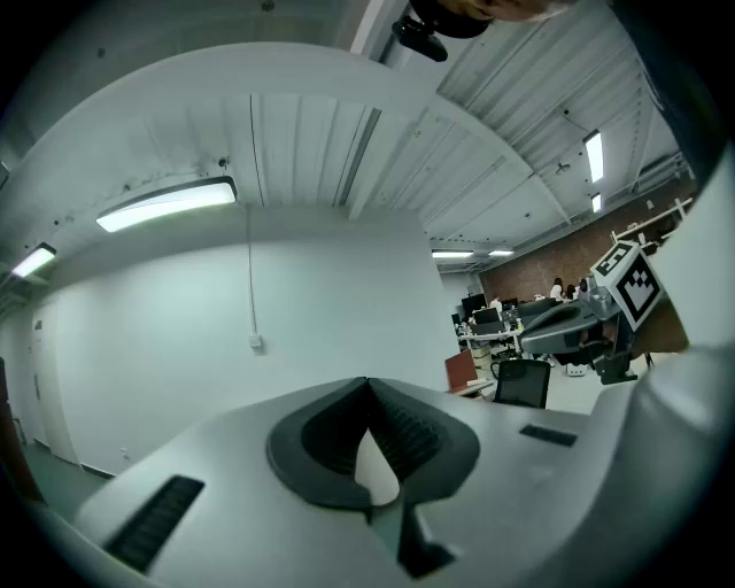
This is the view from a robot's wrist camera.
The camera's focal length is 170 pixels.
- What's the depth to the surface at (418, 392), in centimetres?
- 9cm
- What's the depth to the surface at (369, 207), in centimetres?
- 195cm
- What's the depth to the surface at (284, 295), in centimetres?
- 136cm
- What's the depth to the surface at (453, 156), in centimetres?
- 138cm
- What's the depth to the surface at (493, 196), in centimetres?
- 210cm
